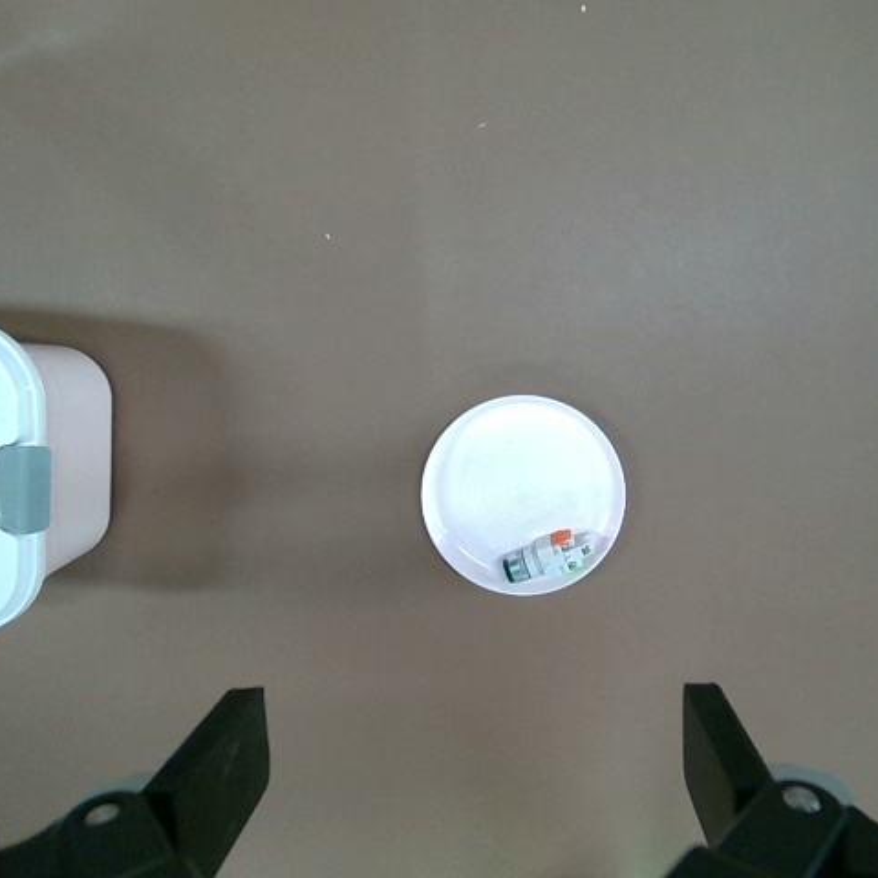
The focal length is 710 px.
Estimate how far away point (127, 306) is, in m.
0.644
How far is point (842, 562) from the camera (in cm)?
65.9
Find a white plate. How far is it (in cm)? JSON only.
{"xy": [524, 467], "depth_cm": 65.0}
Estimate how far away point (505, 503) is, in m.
0.656
